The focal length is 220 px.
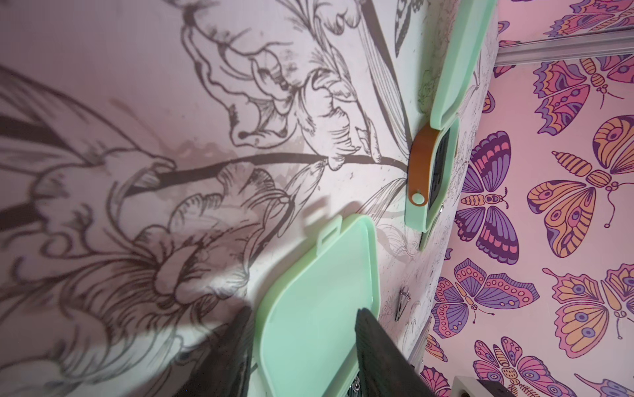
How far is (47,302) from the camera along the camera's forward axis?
0.162ft

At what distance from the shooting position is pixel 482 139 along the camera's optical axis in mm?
597

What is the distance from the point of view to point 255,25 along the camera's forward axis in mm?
71

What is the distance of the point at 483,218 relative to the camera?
2.013ft

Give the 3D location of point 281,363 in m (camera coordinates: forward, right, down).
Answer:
(0.120, -0.013, 0.086)

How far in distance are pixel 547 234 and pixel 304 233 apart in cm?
72.4

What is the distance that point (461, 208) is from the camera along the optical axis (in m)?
0.65

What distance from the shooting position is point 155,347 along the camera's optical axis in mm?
70

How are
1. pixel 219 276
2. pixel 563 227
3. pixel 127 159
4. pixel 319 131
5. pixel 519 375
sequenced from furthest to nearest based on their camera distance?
pixel 519 375
pixel 563 227
pixel 319 131
pixel 219 276
pixel 127 159

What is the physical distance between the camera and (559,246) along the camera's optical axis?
1.719 ft

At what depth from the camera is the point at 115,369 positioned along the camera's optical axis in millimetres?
62

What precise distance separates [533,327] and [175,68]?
2.863ft

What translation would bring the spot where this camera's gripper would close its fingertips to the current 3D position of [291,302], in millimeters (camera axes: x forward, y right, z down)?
(20, -8, 2)

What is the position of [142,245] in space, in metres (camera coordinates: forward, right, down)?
(0.061, -0.045, 0.013)

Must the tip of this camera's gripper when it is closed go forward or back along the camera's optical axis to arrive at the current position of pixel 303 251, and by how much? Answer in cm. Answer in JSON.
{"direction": "forward", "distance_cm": 2.2}

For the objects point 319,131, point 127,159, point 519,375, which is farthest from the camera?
point 519,375

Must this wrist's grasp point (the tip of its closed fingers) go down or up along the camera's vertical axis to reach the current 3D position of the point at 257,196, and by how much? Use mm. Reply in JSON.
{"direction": "up", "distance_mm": 50}

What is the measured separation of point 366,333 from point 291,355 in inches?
2.66

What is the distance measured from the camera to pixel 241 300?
0.09 metres

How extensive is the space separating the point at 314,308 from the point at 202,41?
13.1 centimetres

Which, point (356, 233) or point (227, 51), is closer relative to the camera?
point (227, 51)

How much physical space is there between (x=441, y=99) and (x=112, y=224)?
0.21 m

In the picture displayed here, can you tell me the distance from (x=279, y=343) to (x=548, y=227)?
0.73 metres

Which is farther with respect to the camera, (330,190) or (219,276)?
(330,190)

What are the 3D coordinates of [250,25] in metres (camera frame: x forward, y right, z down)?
(0.070, -0.017, -0.050)

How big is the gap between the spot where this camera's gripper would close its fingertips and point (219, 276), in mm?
41

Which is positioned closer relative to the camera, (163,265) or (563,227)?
(163,265)
